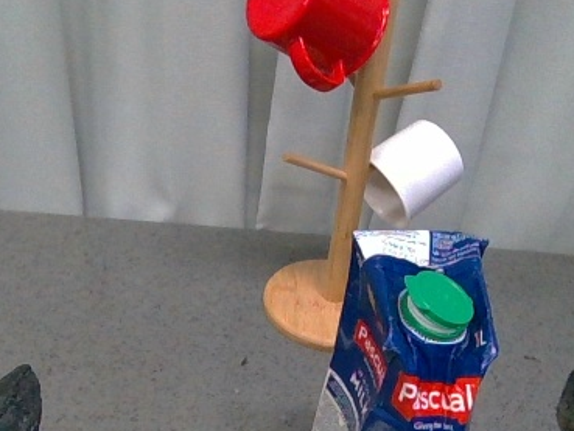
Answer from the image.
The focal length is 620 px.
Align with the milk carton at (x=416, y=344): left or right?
right

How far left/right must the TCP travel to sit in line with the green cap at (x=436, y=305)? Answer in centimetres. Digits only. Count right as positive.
+7.7

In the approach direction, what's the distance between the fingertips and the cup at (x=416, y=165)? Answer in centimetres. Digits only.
40.4

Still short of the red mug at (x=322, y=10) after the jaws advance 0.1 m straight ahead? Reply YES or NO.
YES

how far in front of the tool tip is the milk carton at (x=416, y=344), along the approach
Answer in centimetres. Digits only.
14.1

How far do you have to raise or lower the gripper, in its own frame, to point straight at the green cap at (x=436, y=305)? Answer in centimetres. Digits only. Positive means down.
+8.0

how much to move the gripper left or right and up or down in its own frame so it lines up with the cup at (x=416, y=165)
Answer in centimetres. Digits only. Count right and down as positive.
+13.6, +10.8

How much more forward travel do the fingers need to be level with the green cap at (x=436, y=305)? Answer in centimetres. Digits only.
14.9

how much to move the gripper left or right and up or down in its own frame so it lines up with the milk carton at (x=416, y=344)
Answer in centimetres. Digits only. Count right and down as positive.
+6.8, +9.5

